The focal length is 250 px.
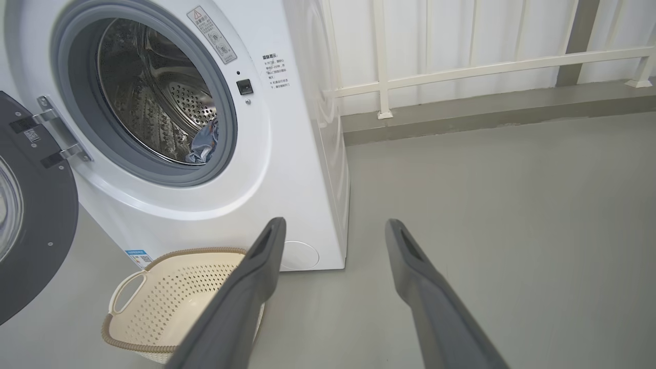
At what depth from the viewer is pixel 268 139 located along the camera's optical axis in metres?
0.416

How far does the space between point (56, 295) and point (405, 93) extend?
1459 mm

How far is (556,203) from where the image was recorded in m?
0.629

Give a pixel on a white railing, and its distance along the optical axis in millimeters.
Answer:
(462, 72), 1008 millimeters

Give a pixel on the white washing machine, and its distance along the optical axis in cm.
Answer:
(287, 169), 43.0 cm

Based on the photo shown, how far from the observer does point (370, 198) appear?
2.640 feet

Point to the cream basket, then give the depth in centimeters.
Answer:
(175, 302), 58.0 centimeters

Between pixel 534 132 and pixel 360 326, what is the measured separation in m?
1.001

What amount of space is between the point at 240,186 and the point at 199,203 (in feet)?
0.367

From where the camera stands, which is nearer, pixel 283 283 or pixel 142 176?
pixel 142 176

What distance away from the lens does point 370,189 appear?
844 millimetres

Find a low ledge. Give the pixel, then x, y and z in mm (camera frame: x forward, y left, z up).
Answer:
(486, 113), at (1003, -650, 288)

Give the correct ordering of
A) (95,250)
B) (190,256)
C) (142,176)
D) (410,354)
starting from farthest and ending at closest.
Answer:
(95,250)
(190,256)
(142,176)
(410,354)

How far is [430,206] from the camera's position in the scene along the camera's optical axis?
72.2 cm

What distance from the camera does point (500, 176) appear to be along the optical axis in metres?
0.775

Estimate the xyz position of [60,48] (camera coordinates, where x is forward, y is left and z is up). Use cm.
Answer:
(35.9, 41.4, 21.1)

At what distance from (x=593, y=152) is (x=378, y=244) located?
79.1 cm

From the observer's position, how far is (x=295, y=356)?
45.0 centimetres

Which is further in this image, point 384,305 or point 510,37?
point 510,37

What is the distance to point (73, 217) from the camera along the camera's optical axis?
0.453m

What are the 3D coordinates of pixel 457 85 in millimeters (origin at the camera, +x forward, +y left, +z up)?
(1112, -589, 444)
